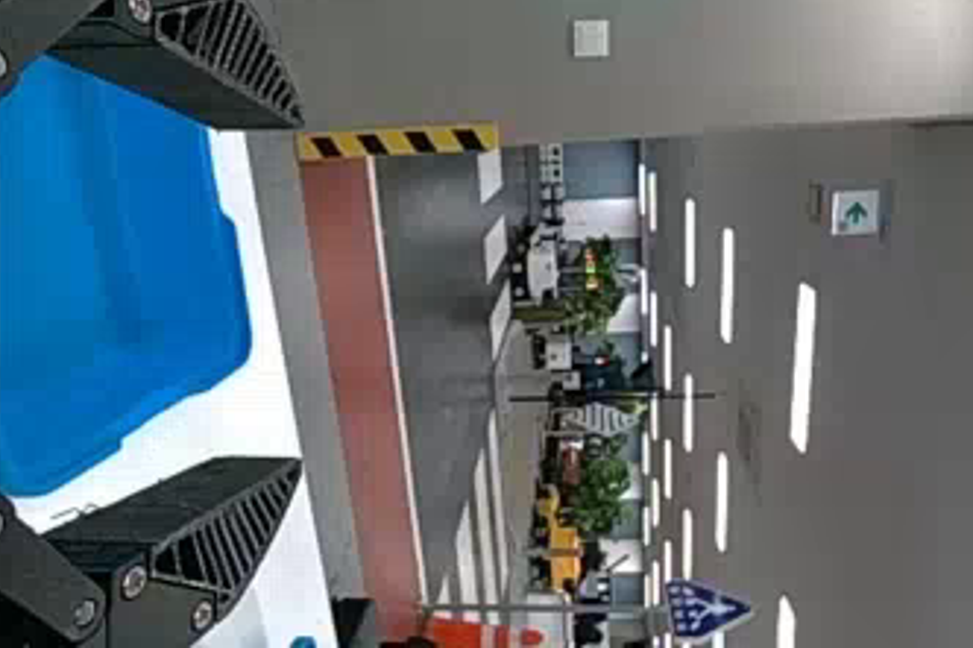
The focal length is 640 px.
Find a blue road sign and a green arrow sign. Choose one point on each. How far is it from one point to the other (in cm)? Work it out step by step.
Blue road sign: pixel (698, 608), depth ~ 374.5 cm
Green arrow sign: pixel (854, 212), depth ~ 327.0 cm
Offset across the image ~ 239.0 cm
Depth offset = 374.5 - 327.0 = 47.5 cm
Total distance = sqrt(offset across the image**2 + depth offset**2) = sqrt(239.0**2 + 47.5**2) = 243.7 cm
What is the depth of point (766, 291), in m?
5.475
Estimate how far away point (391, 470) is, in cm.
354.4
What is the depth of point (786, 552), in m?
5.171
